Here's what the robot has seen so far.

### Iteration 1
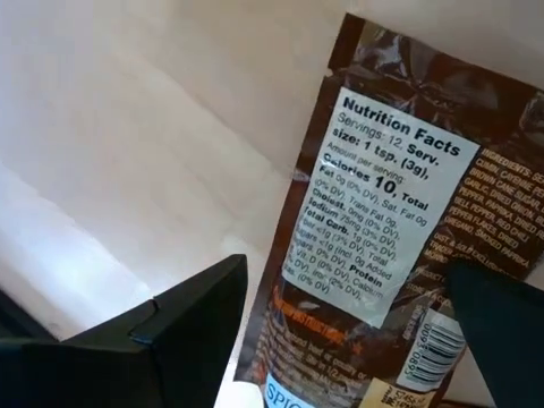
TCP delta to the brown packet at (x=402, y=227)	right: 0.5 inches, then up: 0.7 inches, then back: 0.2 inches

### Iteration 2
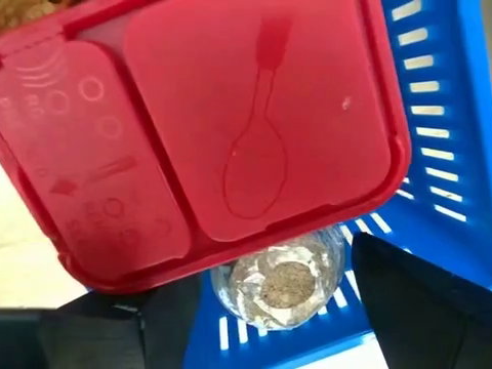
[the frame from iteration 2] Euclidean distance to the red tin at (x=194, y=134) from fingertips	2.6 inches

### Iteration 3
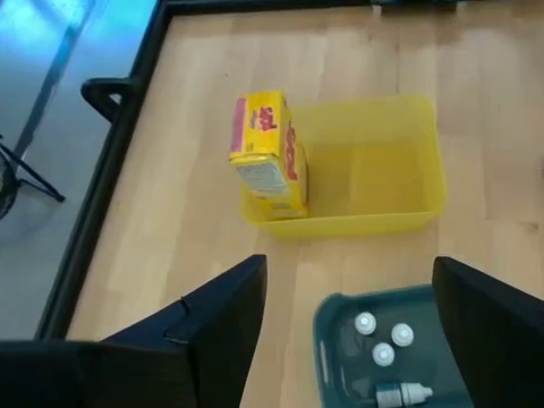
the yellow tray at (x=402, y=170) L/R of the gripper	right
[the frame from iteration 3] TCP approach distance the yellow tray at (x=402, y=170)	11.6 inches
